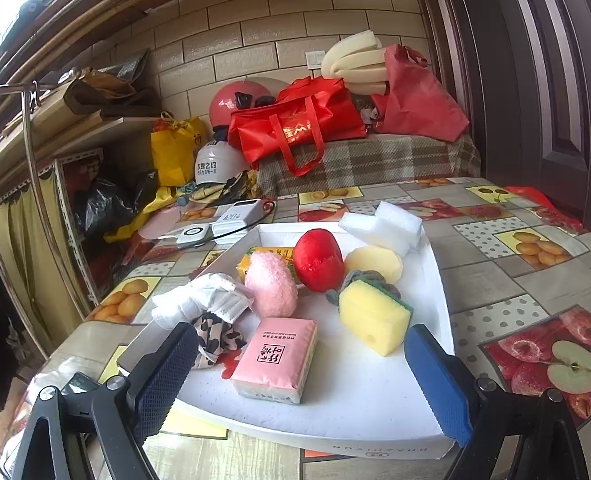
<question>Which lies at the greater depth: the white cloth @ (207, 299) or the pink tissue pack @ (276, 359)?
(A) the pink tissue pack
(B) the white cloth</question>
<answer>B</answer>
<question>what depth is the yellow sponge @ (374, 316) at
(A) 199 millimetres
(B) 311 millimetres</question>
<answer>A</answer>
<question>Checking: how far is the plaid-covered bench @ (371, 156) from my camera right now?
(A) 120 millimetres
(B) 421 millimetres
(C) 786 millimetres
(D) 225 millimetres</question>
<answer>C</answer>
